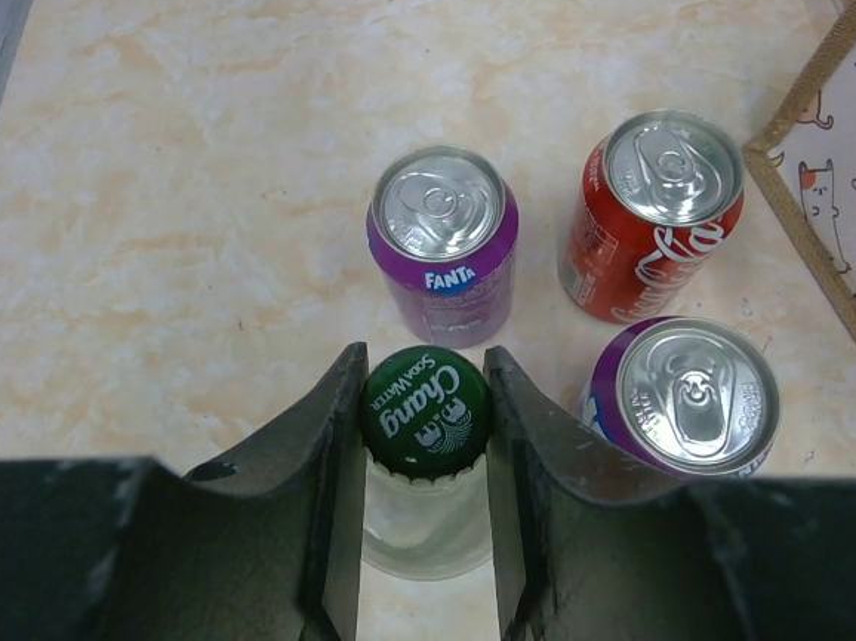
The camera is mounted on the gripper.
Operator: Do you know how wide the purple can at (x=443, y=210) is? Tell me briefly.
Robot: The purple can at (x=443, y=210) is roughly 6.0 cm across.
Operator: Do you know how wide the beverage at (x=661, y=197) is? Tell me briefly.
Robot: The beverage at (x=661, y=197) is roughly 6.2 cm across.
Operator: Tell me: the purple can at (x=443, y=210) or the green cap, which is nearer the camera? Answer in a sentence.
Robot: The purple can at (x=443, y=210) and the green cap differ in depth, and the closer of them is the green cap.
